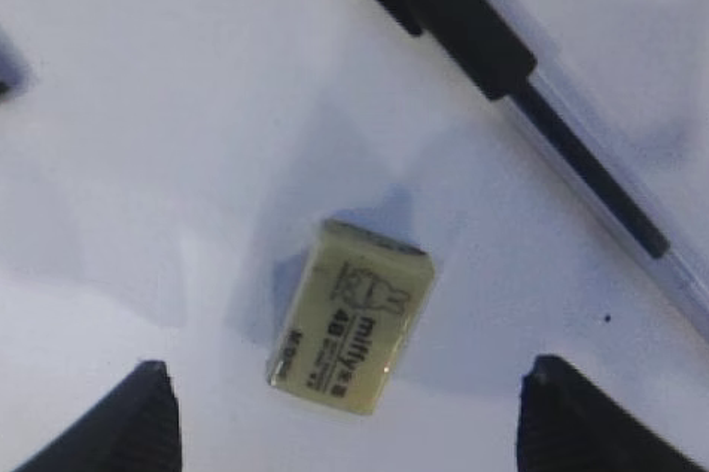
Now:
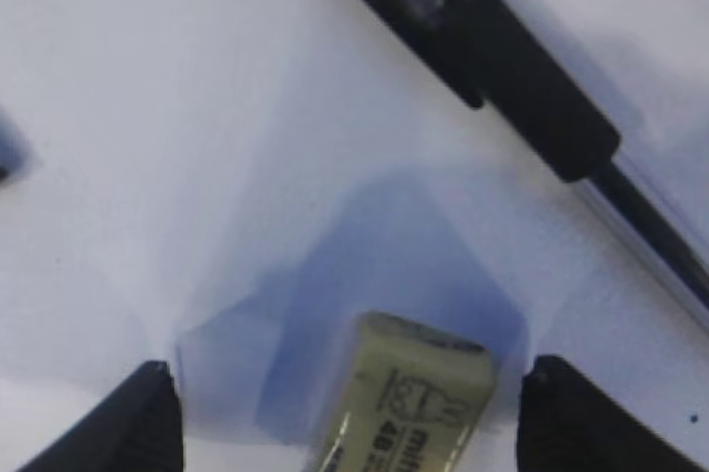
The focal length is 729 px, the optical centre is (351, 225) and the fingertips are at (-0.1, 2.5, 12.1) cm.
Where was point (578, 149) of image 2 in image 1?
[500, 71]
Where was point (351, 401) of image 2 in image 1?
[309, 291]
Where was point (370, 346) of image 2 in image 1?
[325, 243]
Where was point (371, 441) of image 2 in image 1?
[326, 327]
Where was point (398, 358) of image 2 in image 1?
[349, 252]
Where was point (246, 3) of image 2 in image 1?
out of view
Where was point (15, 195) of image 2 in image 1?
[16, 109]
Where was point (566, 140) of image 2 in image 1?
[489, 60]
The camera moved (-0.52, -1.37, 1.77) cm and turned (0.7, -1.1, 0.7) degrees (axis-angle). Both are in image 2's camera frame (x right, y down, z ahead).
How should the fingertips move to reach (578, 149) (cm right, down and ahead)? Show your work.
Match in image 1: (500, 71)
Lens distortion: small
Corrected for the turn = (500, 71) rotated by (-0.7, 1.1, -0.7) degrees = (512, 78)
Disparity in y = 78 - 149 = -71 px
Pixels from centre = 78 - 225 = -147 px
Depth = (focal length * move down - pixels from centre * move ahead) / disparity = (729 * (-1.37) - (-147) * 1.77) / (-71) = (-998.73 - (-260.19)) / (-71) = -738.54 / (-71) = 10.4 cm
Right of the camera = (x - centre x) * depth / focal length = (578 - 351) * 10.4 / 729 = 3.2 cm
Down from the camera = (y - centre y) * depth / focal length = (149 - 225) * 10.4 / 729 = -1.1 cm
Offset = (right, down, depth) - fingertips = (3.2, -1.1, 10.4) - (-0.1, 2.5, 12.1) = (3.3, -3.6, -1.7) cm
Would the fingertips close on that exact spot? no
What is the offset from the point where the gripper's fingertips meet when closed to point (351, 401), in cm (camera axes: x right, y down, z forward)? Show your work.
Match in image 1: (309, 291)
Lens distortion: small
Corrected for the turn = (309, 291) rotated by (-0.7, 1.1, -0.7) degrees = (324, 300)
Disparity in y = 300 - 401 = -101 px
Pixels from centre = 300 - 225 = 75 px
Depth = (focal length * move down - pixels from centre * move ahead) / disparity = (729 * (-1.37) - 75 * 1.77) / (-101) = (-998.73 - 132.75) / (-101) = -1131.48 / (-101) = 11.2 cm
Right of the camera = (x - centre x) * depth / focal length = (351 - 351) * 11.2 / 729 = 0.0 cm
Down from the camera = (y - centre y) * depth / focal length = (401 - 225) * 11.2 / 729 = 2.7 cm
Offset = (right, down, depth) - fingertips = (0.0, 2.7, 11.2) - (-0.1, 2.5, 12.1) = (0.1, 0.2, -0.9) cm
Would the fingertips close on that exact spot? yes
